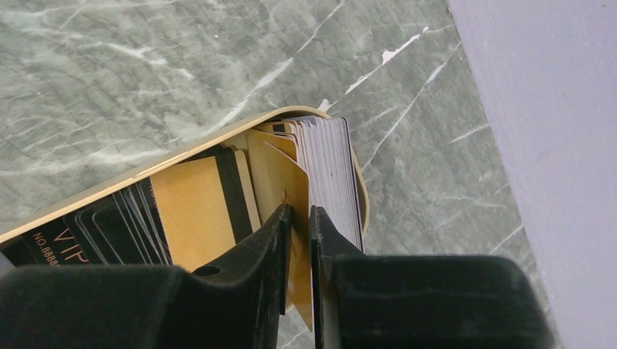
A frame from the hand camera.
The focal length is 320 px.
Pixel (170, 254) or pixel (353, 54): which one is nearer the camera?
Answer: Pixel (170, 254)
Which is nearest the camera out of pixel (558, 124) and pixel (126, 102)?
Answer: Pixel (126, 102)
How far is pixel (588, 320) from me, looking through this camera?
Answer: 42.0 centimeters
